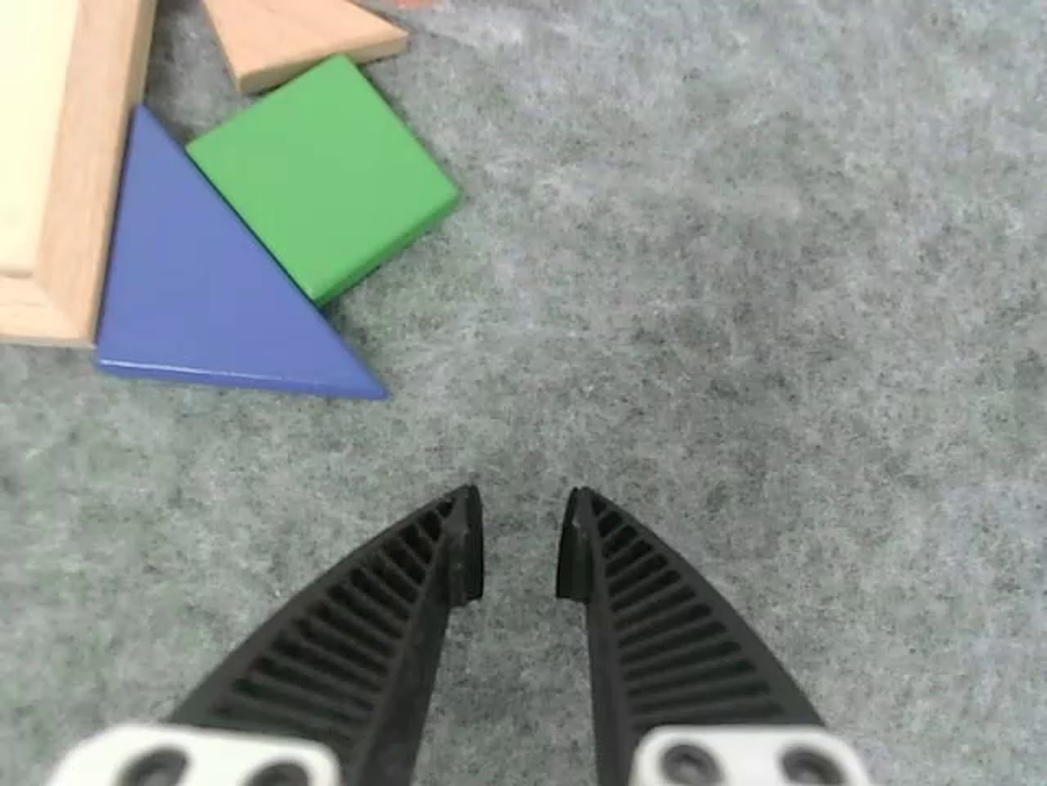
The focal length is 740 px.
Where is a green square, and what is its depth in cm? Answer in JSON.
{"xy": [319, 171], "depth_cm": 13.7}
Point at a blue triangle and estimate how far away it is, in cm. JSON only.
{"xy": [205, 295], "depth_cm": 12.8}
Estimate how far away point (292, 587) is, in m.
0.136
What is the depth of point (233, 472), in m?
0.136
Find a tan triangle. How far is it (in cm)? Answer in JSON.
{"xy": [295, 36], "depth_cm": 14.1}
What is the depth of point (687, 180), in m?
0.164
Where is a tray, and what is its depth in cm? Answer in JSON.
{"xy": [102, 146], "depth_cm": 13.2}
